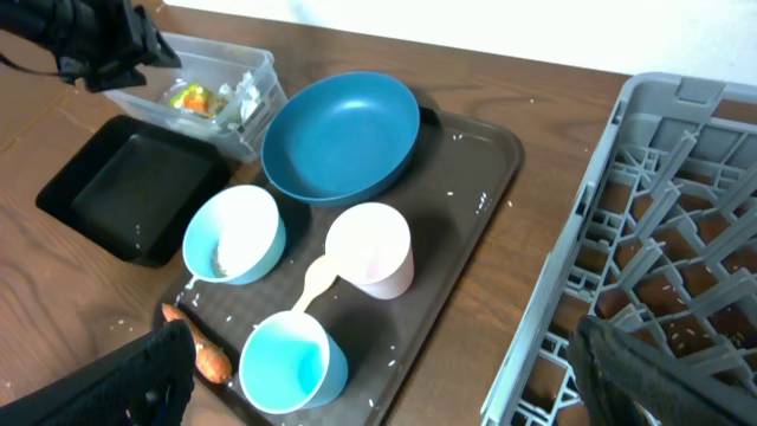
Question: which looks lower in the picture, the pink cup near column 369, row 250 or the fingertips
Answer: The fingertips

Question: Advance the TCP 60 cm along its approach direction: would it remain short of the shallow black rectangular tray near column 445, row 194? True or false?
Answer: False

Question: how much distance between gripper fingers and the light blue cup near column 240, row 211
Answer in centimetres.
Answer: Around 41.8 cm

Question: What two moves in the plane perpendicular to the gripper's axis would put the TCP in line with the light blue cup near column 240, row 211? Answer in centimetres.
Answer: Left by 16.9 cm, down by 12.7 cm

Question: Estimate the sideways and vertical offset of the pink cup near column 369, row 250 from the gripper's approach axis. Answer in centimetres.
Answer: Left by 0.6 cm, down by 10.7 cm

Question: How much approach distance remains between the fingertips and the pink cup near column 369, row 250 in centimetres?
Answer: Around 23.3 cm

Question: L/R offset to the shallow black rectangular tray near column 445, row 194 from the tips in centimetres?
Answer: Right by 7.8 cm

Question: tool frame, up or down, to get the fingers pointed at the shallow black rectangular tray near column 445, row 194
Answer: Down

